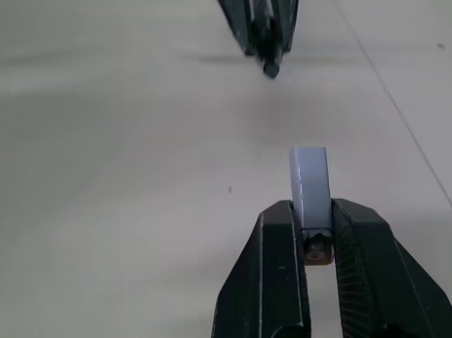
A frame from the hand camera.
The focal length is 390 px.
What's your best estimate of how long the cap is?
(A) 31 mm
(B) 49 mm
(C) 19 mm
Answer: (A) 31 mm
